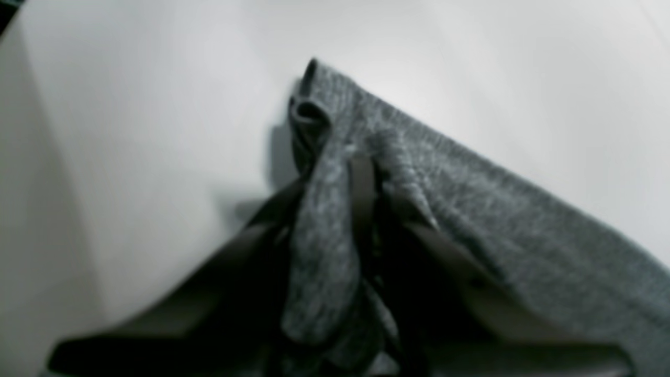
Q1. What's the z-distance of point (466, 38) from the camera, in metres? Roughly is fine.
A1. 0.17 metres

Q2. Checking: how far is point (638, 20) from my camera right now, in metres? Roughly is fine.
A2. 0.22 metres

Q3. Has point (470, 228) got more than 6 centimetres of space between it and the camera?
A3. yes

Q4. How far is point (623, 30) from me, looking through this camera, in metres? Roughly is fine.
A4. 0.22 metres

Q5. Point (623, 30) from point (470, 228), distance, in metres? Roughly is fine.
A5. 0.23 metres

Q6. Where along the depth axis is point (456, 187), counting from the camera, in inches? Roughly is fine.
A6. 6 inches

